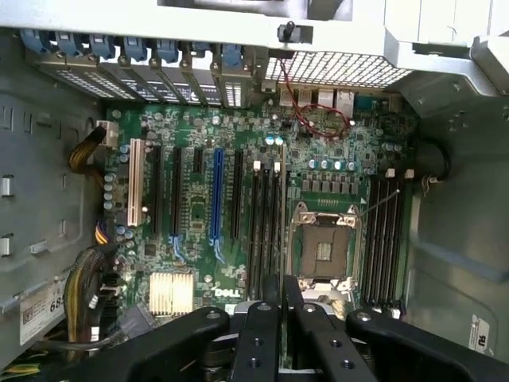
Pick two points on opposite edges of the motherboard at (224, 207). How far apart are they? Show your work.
Actual span ≈ 27.9 cm
Opposite edges: (104, 212), (369, 203)
Span in pixels = √((369 − 104)² + (212 − 203)²) = 265 px
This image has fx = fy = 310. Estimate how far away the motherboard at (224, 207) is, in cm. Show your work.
Distance = focal length × actual span ÷ span in pixels = 310 × 27.9 ÷ 265 = 32.6 cm
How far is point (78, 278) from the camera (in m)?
0.243
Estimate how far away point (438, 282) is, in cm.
29.2
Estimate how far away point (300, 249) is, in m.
0.335
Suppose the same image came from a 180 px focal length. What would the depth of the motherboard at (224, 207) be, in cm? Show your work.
Distance = focal length × actual span ÷ span in pixels = 180 × 27.9 ÷ 265 = 19.0 cm
